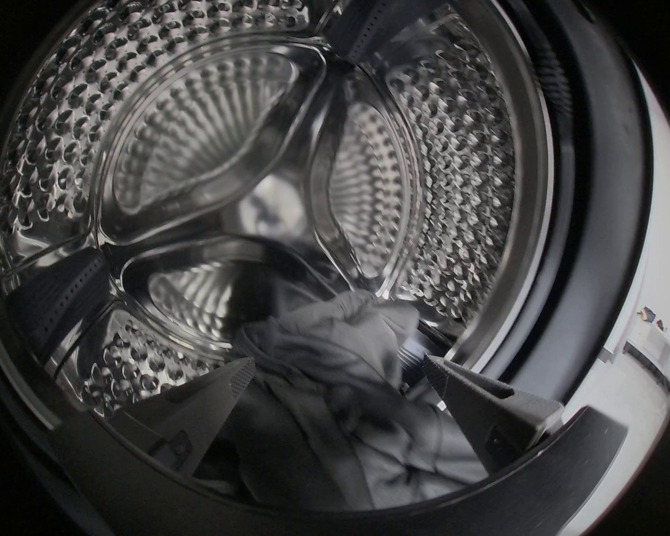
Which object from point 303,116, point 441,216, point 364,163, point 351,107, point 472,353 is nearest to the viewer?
point 472,353

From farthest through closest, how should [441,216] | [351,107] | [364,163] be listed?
[364,163] → [441,216] → [351,107]

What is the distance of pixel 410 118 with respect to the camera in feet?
0.69

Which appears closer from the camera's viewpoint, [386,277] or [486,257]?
[486,257]

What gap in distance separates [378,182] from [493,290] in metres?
0.28

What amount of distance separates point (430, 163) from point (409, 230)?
0.395ft

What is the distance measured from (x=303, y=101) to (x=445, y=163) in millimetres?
203

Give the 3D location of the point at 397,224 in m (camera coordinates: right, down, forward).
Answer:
(0.119, -0.081, 0.330)

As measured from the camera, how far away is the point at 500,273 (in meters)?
0.12

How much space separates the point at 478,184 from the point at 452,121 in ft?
0.28

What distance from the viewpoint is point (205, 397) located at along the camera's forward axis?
0.180 ft

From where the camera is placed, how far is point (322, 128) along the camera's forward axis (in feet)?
0.59

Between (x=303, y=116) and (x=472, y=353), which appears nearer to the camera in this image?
(x=472, y=353)

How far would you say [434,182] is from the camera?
0.24 m

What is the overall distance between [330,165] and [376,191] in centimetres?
16.1

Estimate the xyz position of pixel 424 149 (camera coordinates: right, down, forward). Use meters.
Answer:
(0.137, -0.179, 0.228)

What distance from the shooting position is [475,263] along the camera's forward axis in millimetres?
207

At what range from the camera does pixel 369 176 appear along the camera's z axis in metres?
0.33

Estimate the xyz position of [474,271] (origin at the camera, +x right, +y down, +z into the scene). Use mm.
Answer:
(189, 5, 208)

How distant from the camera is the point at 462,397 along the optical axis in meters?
0.06

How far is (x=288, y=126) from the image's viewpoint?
0.17 meters

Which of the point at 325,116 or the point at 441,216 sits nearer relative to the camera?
the point at 325,116

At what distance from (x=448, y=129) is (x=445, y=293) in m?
0.23
